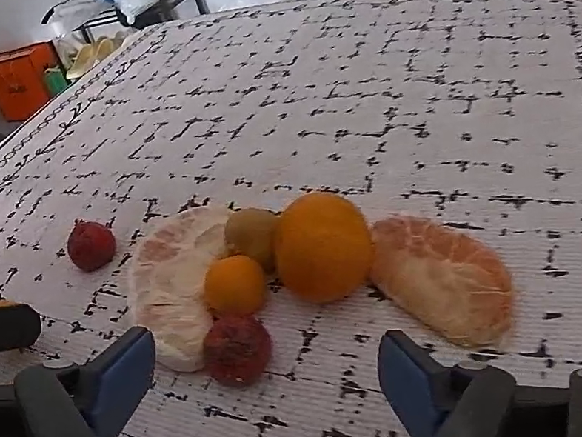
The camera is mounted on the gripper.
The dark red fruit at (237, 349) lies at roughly 18.7cm from the camera.
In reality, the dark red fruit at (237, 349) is 2.4cm wide.
